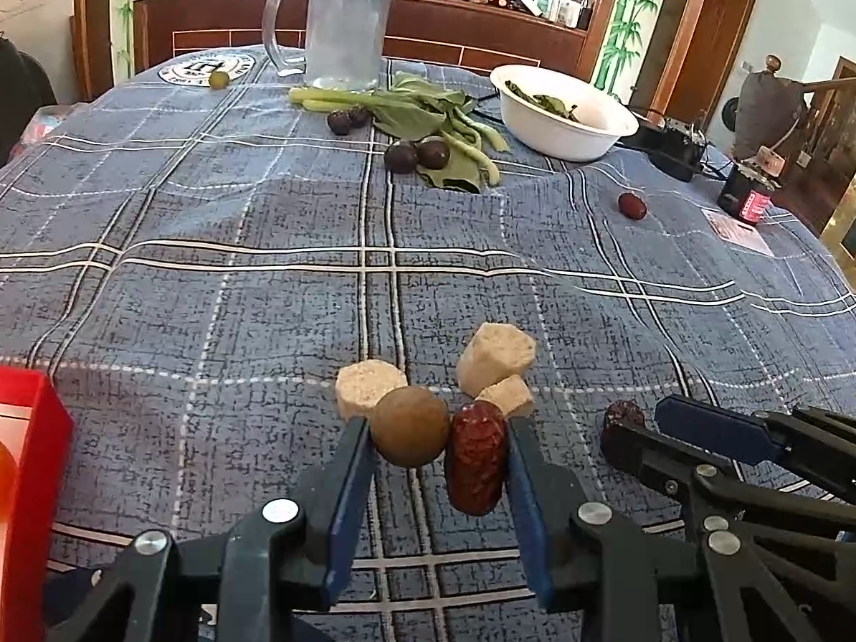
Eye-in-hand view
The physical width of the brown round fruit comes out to 0.021 meters.
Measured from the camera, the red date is 0.106 meters away.
